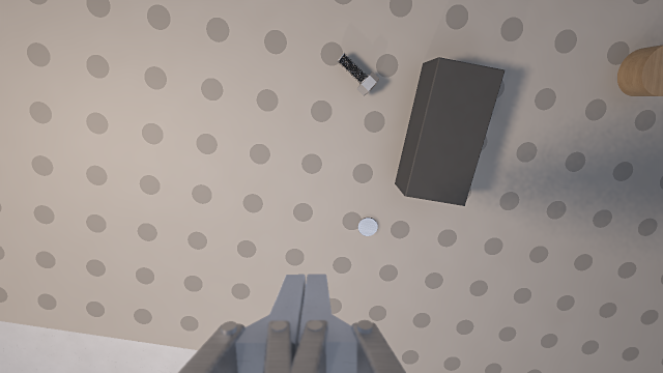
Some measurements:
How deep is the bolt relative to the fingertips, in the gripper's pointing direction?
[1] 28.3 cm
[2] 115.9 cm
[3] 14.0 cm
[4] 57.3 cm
3
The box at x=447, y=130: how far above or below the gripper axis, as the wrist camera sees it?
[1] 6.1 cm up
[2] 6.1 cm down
1
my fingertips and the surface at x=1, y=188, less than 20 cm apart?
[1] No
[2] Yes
1
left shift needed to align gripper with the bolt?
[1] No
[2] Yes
1
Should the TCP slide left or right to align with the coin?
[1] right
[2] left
1
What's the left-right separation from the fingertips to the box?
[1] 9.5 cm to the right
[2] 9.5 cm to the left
1
